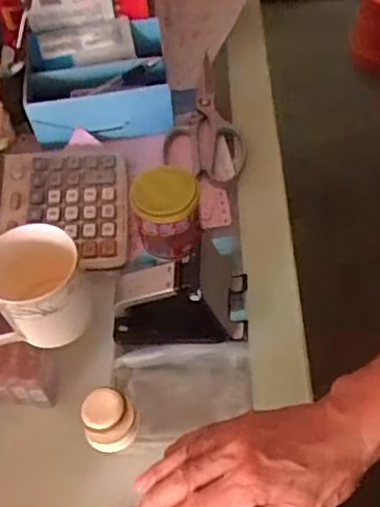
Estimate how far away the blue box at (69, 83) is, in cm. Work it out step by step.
Endpoints: (24, 95), (165, 74)
Real size ≈ 16.3 cm
Size in the image = √((165 − 24)² + (95 − 74)²) = 143 px
Focal length ≈ 600 px
Distance from the camera = focal length × real size / size in the image = 600 × 16.3 / 143 = 68.4 cm
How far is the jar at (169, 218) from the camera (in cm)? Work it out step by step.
Endpoints: (165, 165), (165, 260)
Real size ≈ 8.9 cm
Size in the image = 260 − 165 = 95 px
Distance from the camera = focal length × real size / size in the image = 600 × 8.9 / 95 = 56.2 cm
